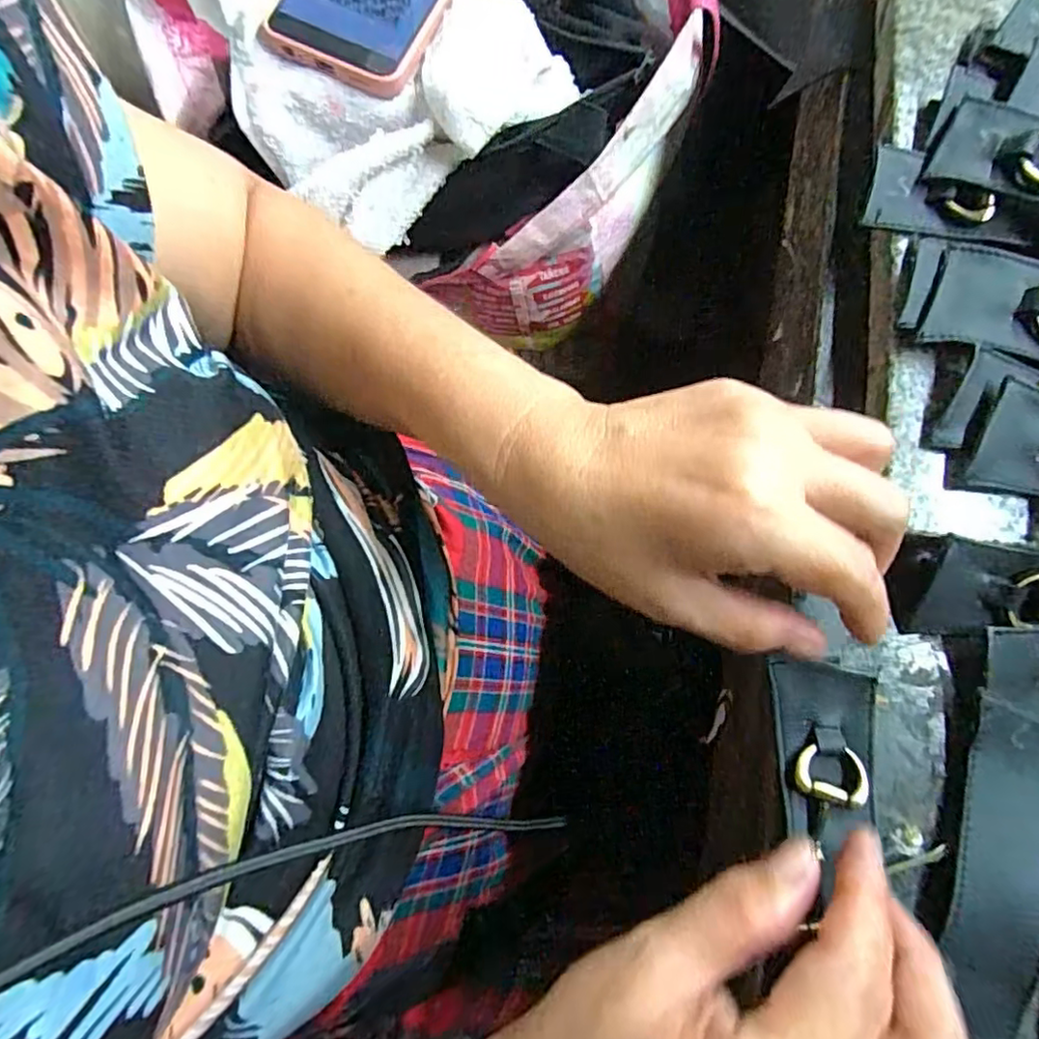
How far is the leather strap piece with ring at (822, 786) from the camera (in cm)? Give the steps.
Opposite edges: (820, 663), (820, 913)
True span ≈ 8.9 cm
Span in pixels = 913 - 663 = 250 px
Focal length ≈ 590 px
Distance from the camera = focal length · true span / span in pixels = 590 · 8.9 / 250 = 21.0 cm
